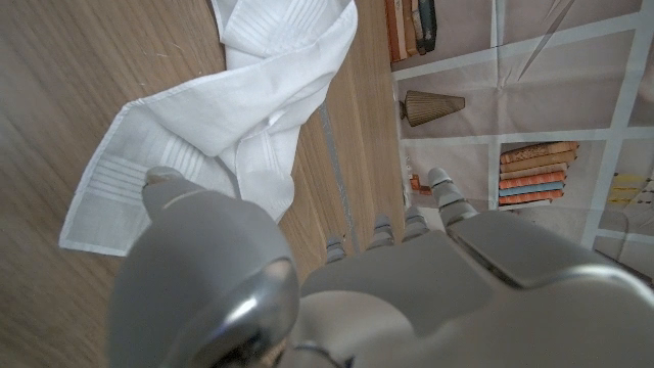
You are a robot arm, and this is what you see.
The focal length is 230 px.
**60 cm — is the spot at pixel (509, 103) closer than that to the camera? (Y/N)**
Y

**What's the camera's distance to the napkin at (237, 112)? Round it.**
17 cm

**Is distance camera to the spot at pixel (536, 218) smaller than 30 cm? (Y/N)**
N

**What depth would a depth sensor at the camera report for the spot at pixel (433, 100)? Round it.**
49 cm

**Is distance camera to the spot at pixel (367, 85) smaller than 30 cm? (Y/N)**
N

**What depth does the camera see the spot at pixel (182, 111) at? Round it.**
16 cm

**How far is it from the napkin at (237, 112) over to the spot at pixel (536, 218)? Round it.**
64 cm

